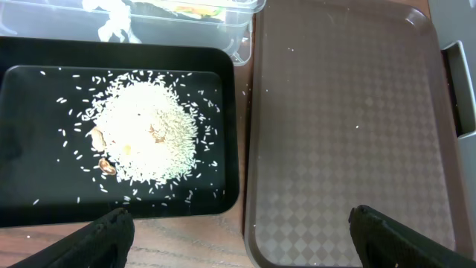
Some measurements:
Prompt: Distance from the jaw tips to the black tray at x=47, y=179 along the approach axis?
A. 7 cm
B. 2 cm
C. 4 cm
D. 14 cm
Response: D.

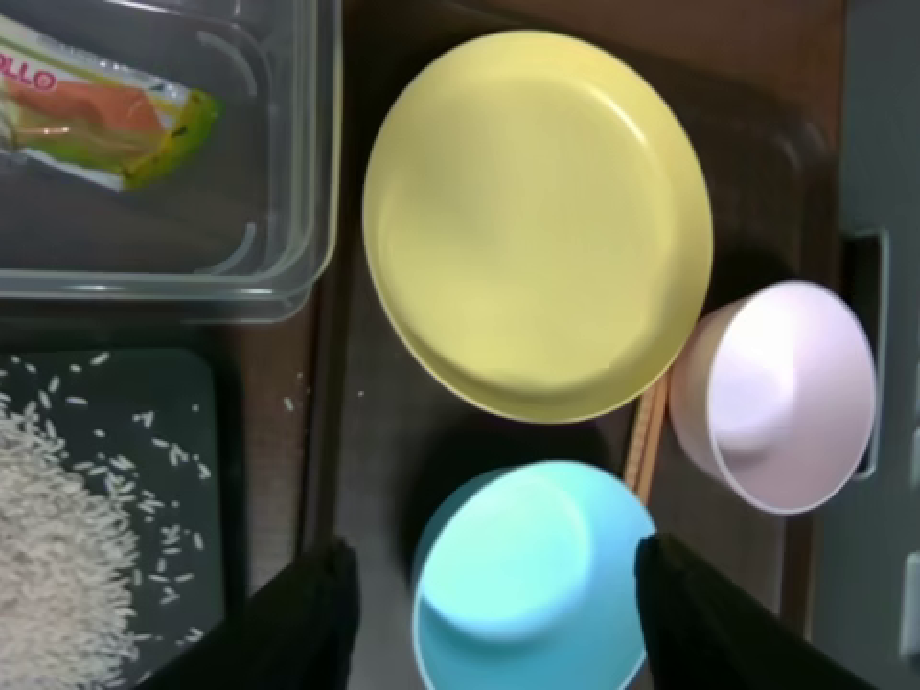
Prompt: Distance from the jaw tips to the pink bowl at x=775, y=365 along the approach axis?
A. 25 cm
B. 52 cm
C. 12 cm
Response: A.

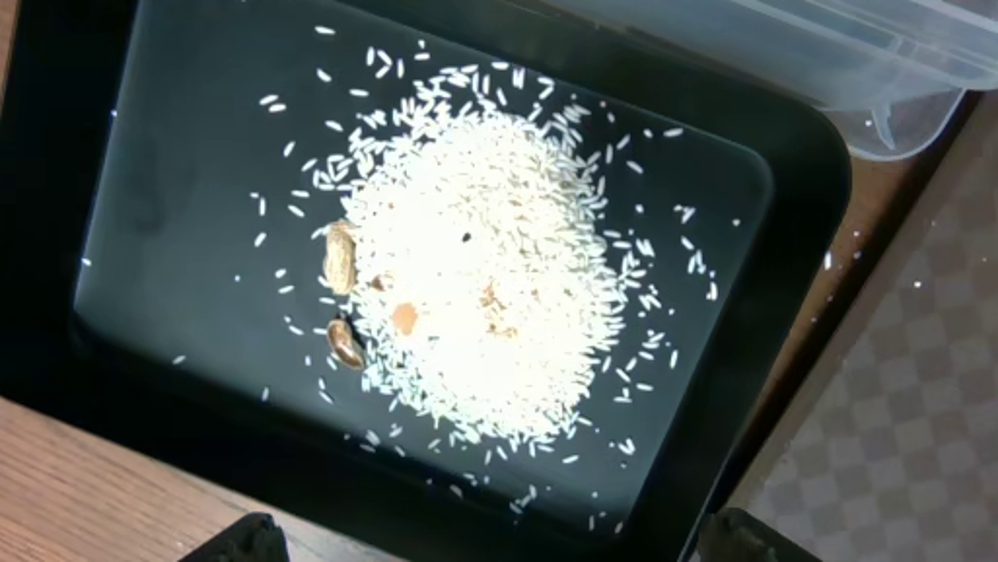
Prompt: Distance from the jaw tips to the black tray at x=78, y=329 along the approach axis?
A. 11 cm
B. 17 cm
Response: B.

